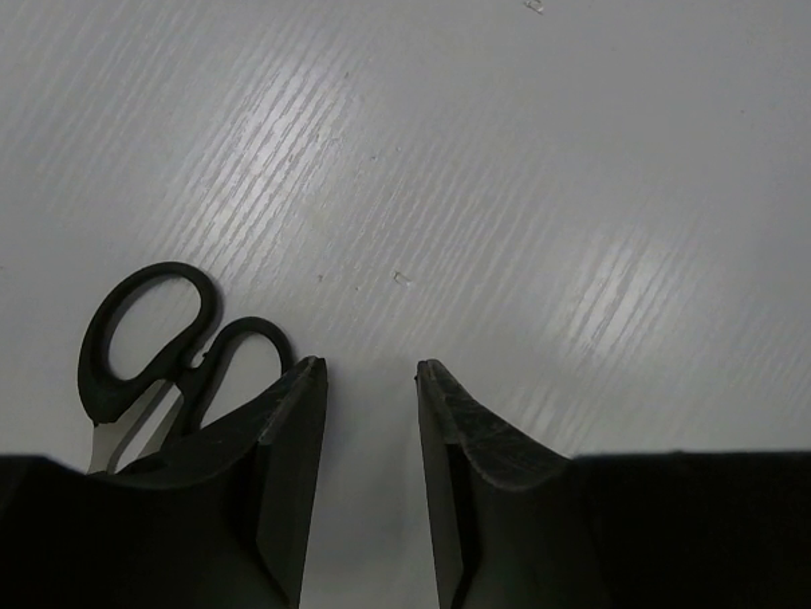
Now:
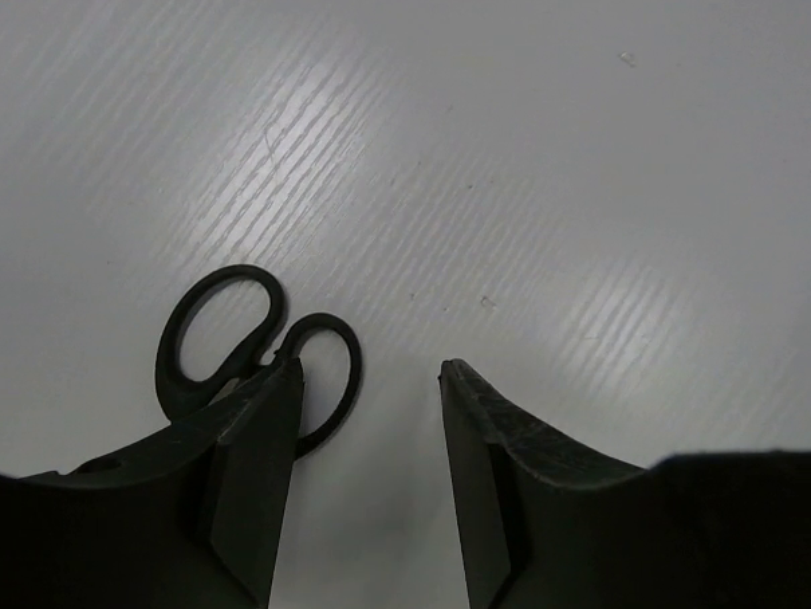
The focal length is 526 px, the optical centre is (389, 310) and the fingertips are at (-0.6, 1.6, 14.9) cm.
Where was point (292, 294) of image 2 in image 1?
[224, 293]
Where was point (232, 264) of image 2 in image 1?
[164, 261]
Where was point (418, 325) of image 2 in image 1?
[330, 306]
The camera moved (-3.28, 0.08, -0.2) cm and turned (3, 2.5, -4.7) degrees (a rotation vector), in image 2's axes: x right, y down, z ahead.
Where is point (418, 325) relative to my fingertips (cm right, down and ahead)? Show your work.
Same point in image 1: (330, 306)
Lens distortion: small
Corrected for the turn = (330, 306) rotated by (-3, -2.5, 4.7) degrees = (306, 328)
Parallax in x = 306 - 418 = -112 px
Pixels from centre = 306 - 389 = -83 px
Depth = (focal length * move right - pixels from centre * move ahead) / parallax = (526 * (-3.28) - (-83) * (-0.2)) / (-112) = (-1725.28 - 16.6) / (-112) = -1741.88 / (-112) = 15.6 cm
Right of the camera = (x - centre x) * depth / focal length = (418 - 389) * 15.6 / 526 = 0.9 cm
Down from the camera = (y - centre y) * depth / focal length = (325 - 310) * 15.6 / 526 = 0.4 cm
From the fingertips = (right, down, depth) - fingertips = (0.9, 0.4, 15.6) - (-0.6, 1.6, 14.9) = (1.5, -1.2, 0.7) cm
Between the fingers? maybe
